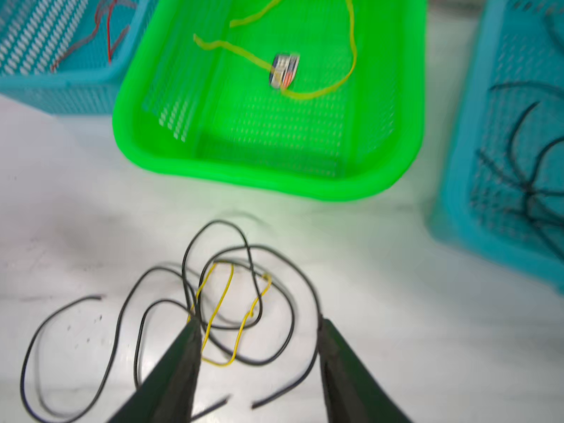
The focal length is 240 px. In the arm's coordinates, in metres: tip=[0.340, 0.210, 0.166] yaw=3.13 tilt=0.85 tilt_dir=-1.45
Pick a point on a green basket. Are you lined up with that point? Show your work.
Green basket: at (204, 121)
Going straight down, the gripper lands at: (283, 317)
Error right in the picture ≈ -0.097 m
Error up in the picture ≈ 0.221 m
Picture right, in the arm's axes = (cos(yaw), sin(yaw)) = (cos(3.13), sin(3.13)) = (-1.000, 0.012)
Picture up, in the arm's axes = (-sin(yaw), cos(yaw)) = (-0.012, -1.000)
Move = error right × picture right + error up × picture up = -0.097 × (-1.000, 0.012) + 0.221 × (-0.012, -1.000) = (0.094, -0.222) m
Target = tip + move = (0.340, 0.210) + (0.094, -0.222) = (0.434, -0.012) m
Distance to move = √(0.094² + (-0.222)²) = 0.241 m
Lined up (within 0.02 m)? 0.241 ≥ 0.02, so no
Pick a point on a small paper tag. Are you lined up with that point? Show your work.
Small paper tag: at (286, 62)
Going straight down, the gripper lands at: (283, 317)
Error right in the picture ≈ 0.015 m
Error up in the picture ≈ 0.296 m
Picture right, in the arm's axes = (cos(yaw), sin(yaw)) = (cos(3.13), sin(3.13)) = (-1.000, 0.012)
Picture up, in the arm's axes = (-sin(yaw), cos(yaw)) = (-0.012, -1.000)
Move = error right × picture right + error up × picture up = 0.015 × (-1.000, 0.012) + 0.296 × (-0.012, -1.000) = (-0.019, -0.296) m
Target = tip + move = (0.340, 0.210) + (-0.019, -0.296) = (0.321, -0.086) m
Distance to move = √((-0.019)² + (-0.296)²) = 0.297 m
Lined up (within 0.02 m)? 0.297 ≥ 0.02, so no
